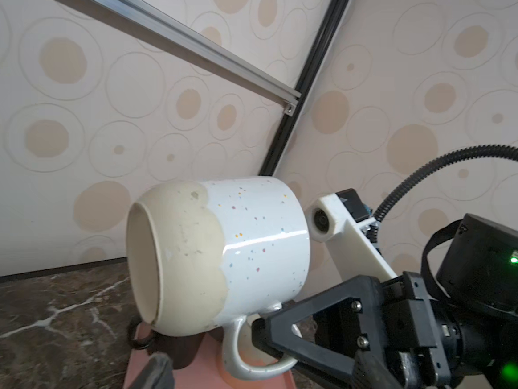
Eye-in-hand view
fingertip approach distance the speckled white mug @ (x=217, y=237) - 7.3 centimetres
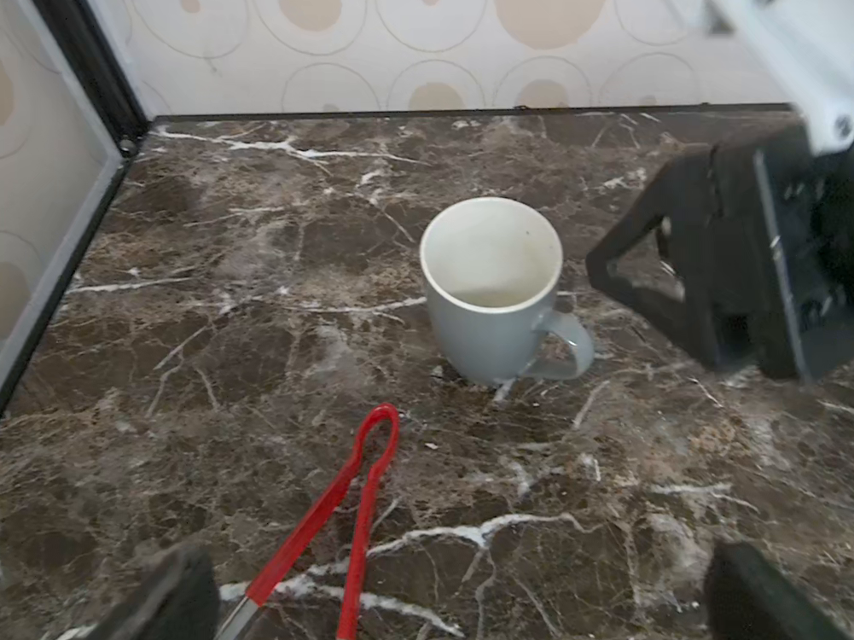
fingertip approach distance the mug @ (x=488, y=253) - 26.8 centimetres
